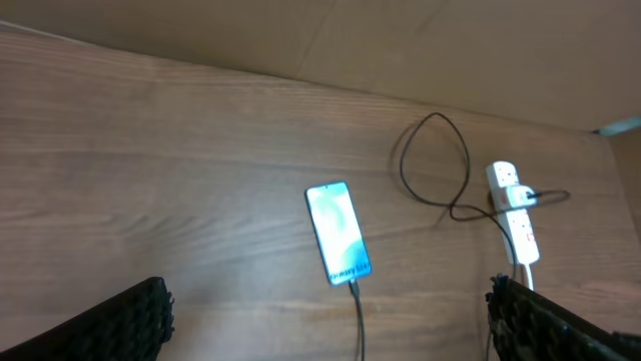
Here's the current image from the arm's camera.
which of the surface at (125,52) and the surface at (413,122) does the camera see from farther away
Probably the surface at (413,122).

Which one is closer up, the surface at (587,256) or the surface at (99,260)?
The surface at (99,260) is closer.

Tell me the distance from the camera to the surface at (172,168).
Maybe 47.4 cm.

How far does the surface at (377,263) lie from the point of view of this shot?
Its depth is about 54.4 cm.

Range to the surface at (533,220)?
Approximately 69.8 cm.

Please compute the straight-line distance between the surface at (413,122) and the surface at (377,263).
Around 29.3 cm, point to point.

